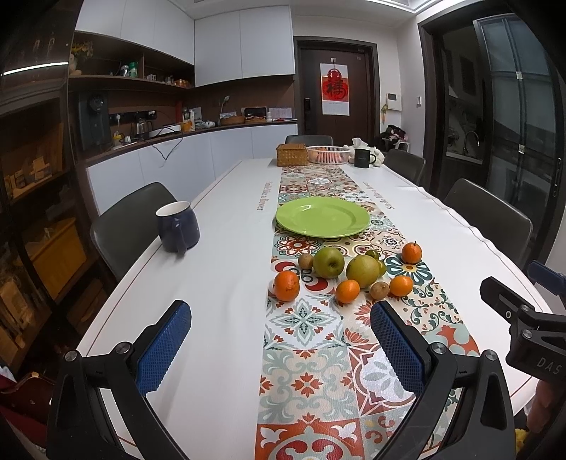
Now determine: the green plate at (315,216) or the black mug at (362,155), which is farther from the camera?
Looks like the black mug.

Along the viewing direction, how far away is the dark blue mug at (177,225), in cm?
Its depth is about 37.4 cm.

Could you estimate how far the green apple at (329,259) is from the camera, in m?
The green apple at (329,259) sits about 0.312 m away.

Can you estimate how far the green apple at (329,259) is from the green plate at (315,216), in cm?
Around 22.7 cm, point to point.

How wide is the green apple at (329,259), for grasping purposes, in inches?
The green apple at (329,259): about 1.9 in.

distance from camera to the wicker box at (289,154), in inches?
Roughly 41.1 in.

